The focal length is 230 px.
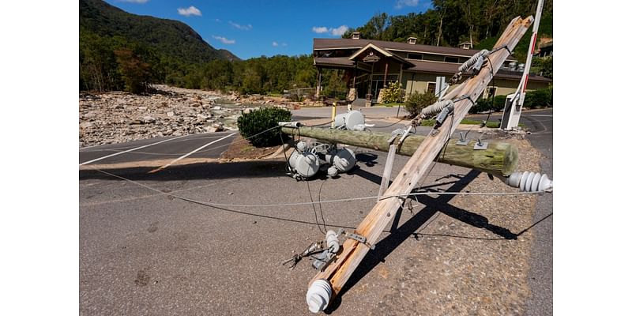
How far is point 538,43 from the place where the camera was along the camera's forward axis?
149ft

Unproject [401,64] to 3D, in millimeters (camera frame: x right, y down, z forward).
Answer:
(10230, -11173, 27562)

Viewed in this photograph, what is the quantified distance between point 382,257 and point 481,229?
2.17 m

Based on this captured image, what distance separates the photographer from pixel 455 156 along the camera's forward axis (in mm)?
3592

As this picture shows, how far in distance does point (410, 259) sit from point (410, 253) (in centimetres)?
16

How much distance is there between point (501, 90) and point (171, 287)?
3705 cm

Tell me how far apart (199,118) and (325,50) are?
915 inches

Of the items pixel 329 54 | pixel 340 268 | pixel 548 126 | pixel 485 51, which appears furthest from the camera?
pixel 329 54

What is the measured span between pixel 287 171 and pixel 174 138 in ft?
33.4

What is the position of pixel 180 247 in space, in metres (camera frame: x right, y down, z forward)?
(-2.37, 1.57, 4.04)

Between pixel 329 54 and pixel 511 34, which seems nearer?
pixel 511 34

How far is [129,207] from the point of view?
17.9 ft

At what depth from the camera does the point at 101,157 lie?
9.74 metres

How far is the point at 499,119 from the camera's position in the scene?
16.1 m

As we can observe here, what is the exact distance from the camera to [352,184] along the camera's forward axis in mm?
6633

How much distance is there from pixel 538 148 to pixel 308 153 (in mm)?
9238

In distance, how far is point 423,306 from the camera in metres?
2.87

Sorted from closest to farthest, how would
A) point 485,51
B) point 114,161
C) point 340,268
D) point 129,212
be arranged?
point 340,268, point 485,51, point 129,212, point 114,161

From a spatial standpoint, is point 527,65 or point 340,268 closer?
point 340,268

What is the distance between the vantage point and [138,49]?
5381cm

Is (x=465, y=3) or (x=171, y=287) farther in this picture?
(x=465, y=3)

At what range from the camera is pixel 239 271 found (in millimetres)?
3508

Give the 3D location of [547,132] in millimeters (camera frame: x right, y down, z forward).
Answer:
(11852, -1312, 11805)
